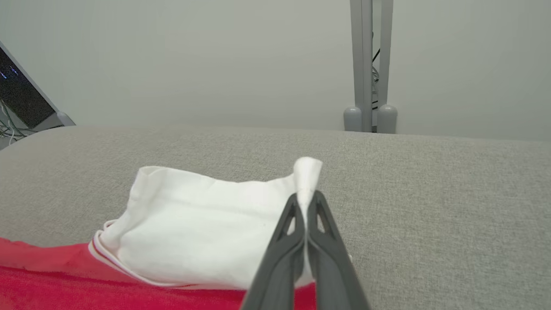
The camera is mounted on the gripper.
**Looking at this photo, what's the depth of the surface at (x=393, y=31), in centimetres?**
45.7

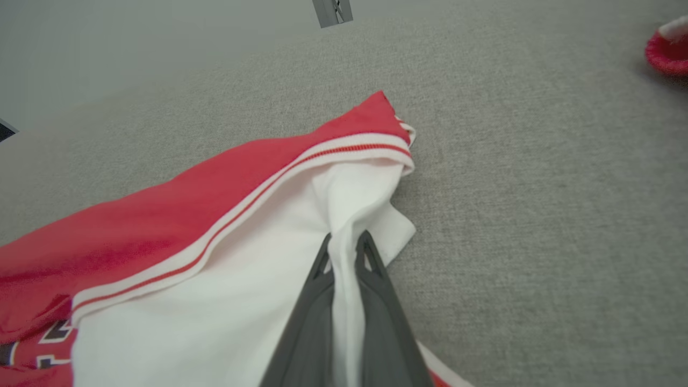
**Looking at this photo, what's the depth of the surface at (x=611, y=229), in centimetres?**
9.4

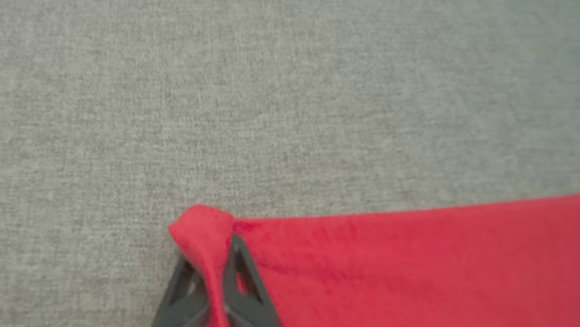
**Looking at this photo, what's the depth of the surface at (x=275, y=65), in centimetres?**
13.8

